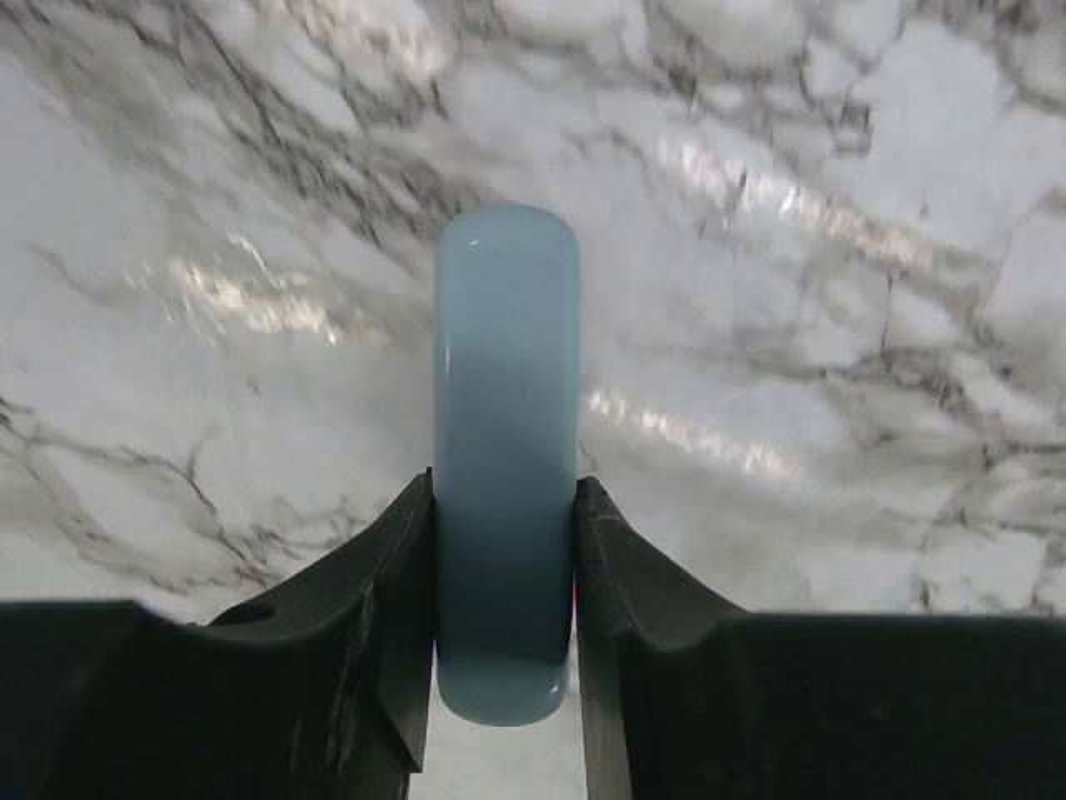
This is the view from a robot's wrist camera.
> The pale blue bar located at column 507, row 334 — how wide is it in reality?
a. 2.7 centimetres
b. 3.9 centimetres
a. 2.7 centimetres
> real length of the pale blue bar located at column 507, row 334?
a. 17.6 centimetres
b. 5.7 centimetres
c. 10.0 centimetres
c. 10.0 centimetres
